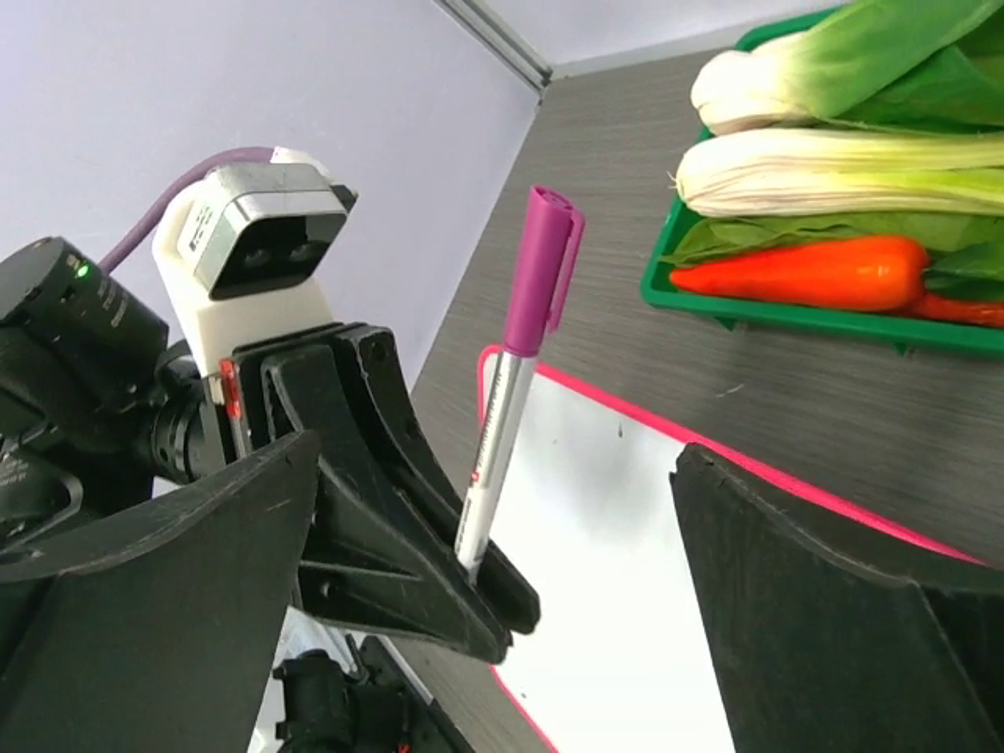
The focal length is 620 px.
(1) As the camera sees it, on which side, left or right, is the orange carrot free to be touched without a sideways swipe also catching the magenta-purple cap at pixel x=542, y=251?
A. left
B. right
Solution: B
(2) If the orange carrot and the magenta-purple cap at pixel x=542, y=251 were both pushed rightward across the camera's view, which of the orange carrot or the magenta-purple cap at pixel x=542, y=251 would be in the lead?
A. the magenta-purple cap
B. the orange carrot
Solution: B
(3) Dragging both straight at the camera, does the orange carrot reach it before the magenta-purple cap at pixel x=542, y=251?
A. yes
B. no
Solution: B
